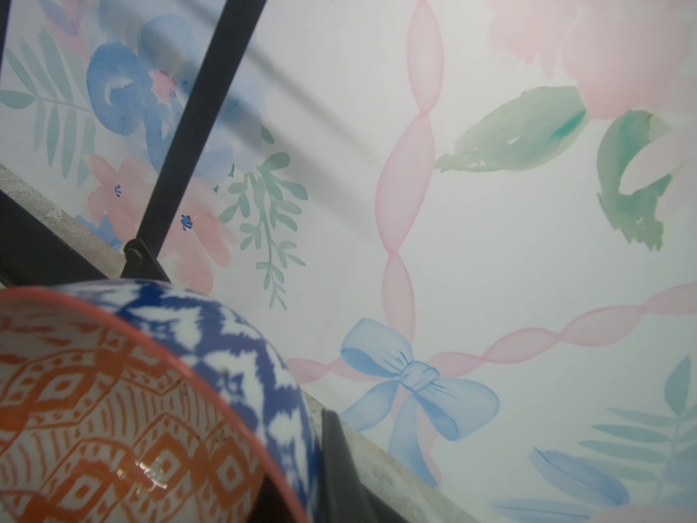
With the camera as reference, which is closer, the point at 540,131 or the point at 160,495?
the point at 160,495

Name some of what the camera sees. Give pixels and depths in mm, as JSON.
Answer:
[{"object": "red-orange-and-white patterned bowl", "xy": [93, 407], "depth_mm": 101}]

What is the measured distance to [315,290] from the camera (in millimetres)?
251

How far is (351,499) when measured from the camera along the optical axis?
6.1 centimetres

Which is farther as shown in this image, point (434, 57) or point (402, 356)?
point (402, 356)

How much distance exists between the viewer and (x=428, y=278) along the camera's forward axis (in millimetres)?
244

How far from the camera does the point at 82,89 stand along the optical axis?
213mm

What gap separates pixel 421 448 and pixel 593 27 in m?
0.319

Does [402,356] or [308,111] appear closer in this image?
[308,111]

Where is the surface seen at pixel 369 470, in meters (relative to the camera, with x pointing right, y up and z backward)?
(0.016, -0.165, -0.251)

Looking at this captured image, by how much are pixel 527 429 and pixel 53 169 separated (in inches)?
18.58

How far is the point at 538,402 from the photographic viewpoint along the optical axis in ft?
0.882

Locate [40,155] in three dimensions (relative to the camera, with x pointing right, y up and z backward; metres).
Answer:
(-0.276, 0.089, -0.226)

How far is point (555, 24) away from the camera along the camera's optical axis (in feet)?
0.644

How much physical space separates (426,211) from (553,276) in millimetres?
103

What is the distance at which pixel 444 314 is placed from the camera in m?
0.252

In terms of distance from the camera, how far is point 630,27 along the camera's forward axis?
0.196m

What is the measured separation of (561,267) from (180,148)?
25.9cm
